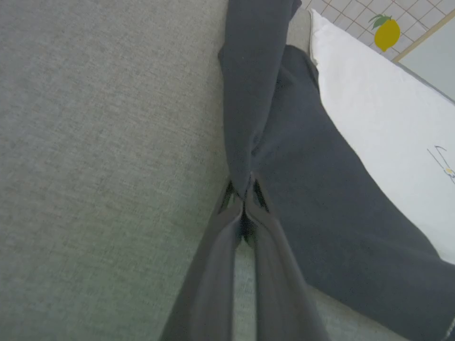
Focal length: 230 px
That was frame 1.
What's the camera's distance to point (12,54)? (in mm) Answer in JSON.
{"result_mm": 133}

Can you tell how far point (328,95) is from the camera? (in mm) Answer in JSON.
{"result_mm": 218}

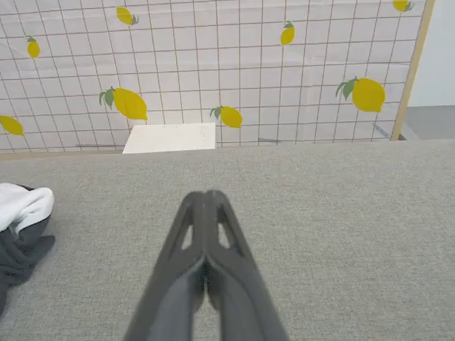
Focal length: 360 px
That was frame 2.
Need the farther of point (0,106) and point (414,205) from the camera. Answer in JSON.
{"result": "point (0,106)"}

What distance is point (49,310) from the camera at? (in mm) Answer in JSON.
{"result_mm": 243}

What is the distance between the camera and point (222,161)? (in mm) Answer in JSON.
{"result_mm": 408}

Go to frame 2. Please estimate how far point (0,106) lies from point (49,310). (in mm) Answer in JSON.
{"result_mm": 860}

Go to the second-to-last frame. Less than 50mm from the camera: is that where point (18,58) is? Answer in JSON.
{"result": false}

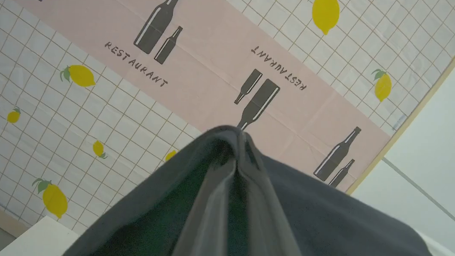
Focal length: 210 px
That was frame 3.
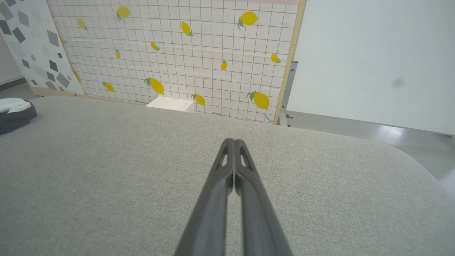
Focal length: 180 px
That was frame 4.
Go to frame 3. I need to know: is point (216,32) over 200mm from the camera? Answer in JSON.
{"result": true}

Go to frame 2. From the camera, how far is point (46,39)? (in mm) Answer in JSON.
{"result_mm": 815}

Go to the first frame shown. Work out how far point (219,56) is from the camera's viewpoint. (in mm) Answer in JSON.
{"result_mm": 181}

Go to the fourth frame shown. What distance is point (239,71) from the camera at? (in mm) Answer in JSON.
{"result_mm": 859}

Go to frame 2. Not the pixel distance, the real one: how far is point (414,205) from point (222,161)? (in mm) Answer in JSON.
{"result_mm": 190}

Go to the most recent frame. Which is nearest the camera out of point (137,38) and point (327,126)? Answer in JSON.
{"result": "point (137,38)"}

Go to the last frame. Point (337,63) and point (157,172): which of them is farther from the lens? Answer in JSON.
{"result": "point (337,63)"}

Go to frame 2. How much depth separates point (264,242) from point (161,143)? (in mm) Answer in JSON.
{"result_mm": 595}

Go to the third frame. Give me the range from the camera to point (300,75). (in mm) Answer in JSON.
{"result_mm": 571}

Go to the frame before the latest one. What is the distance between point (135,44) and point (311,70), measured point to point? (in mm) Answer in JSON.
{"result_mm": 476}

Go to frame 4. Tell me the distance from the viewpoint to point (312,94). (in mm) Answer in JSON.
{"result_mm": 1035}

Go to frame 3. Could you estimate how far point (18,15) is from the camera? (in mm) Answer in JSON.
{"result_mm": 531}

